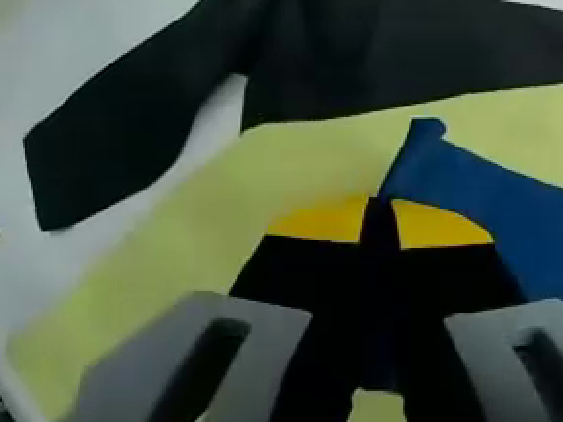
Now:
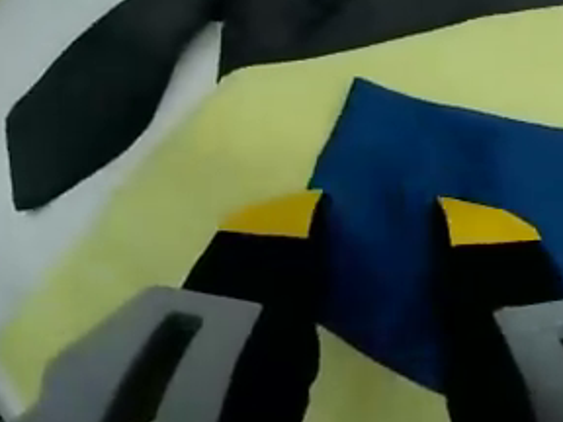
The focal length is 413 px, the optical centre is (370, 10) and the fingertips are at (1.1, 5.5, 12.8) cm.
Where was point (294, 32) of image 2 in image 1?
[308, 94]
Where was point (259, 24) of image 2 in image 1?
[278, 84]
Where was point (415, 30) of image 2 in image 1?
[412, 101]
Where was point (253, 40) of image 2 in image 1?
[273, 97]
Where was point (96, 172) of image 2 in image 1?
[120, 203]
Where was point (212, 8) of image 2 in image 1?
[236, 63]
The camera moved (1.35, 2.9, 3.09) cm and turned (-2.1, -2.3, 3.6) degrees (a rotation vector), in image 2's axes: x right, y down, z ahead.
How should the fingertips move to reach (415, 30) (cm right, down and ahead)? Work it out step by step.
Match in image 1: (412, 101)
Lens distortion: small
Corrected for the turn = (412, 101) rotated by (2.1, 2.3, -3.6) degrees = (434, 82)
Parallax in y = 82 - 30 = 52 px
Pixels from centre = 82 - 10 = 72 px
Depth = (focal length * move down - pixels from centre * move ahead) / parallax = (413 * 2.9 - 72 * 3.09) / 52 = (1197.7 - 222.48) / 52 = 975.22 / 52 = 18.8 cm
Right of the camera = (x - centre x) * depth / focal length = (415 - 370) * 18.8 / 413 = 2.0 cm
Down from the camera = (y - centre y) * depth / focal length = (30 - 10) * 18.8 / 413 = 0.9 cm
From the fingertips = (right, down, depth) - fingertips = (2.0, 0.9, 18.8) - (1.1, 5.5, 12.8) = (0.9, -4.6, 6.0) cm
Between the fingers? no
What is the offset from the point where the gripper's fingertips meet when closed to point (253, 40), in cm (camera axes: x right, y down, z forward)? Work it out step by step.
Match in image 1: (273, 97)
Lens distortion: too large to triangulate
Depth by eye ~ 18.4 cm
Right of the camera ~ -5.4 cm
Down from the camera ~ 1.3 cm
From the fingertips = (right, down, depth) - fingertips = (-5.4, 1.3, 18.4) - (1.1, 5.5, 12.8) = (-6.5, -4.2, 5.6) cm
Between the fingers? no
